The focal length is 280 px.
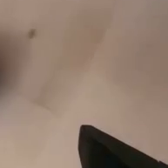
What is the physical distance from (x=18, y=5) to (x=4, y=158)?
9.8cm

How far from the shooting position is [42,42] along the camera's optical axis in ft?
0.490

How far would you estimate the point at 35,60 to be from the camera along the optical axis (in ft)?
0.503

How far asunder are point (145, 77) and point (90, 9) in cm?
4.1

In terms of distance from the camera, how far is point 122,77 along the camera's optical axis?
0.147 metres

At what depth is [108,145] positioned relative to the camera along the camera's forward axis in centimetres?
8.8

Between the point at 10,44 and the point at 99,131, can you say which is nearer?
the point at 99,131

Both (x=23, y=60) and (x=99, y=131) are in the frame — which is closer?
(x=99, y=131)

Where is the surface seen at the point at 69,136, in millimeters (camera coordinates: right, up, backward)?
(-9, -30, -163)

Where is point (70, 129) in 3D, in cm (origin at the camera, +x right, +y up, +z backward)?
(-0.8, -2.5, -16.1)

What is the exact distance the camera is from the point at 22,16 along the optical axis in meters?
0.147

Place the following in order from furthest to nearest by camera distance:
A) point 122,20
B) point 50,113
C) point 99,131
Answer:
1. point 50,113
2. point 122,20
3. point 99,131

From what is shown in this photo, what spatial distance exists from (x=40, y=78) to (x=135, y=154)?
8.5 centimetres

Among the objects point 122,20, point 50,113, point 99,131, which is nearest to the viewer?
point 99,131

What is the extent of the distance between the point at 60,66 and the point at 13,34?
0.031 metres

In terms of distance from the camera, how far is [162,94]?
0.146 m

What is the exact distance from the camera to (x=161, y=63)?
0.141 metres

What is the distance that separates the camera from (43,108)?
0.161 metres

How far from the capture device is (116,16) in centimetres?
13.9

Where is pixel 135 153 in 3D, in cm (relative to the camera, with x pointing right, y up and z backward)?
(1.3, -1.9, -8.3)

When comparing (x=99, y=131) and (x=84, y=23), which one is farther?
(x=84, y=23)
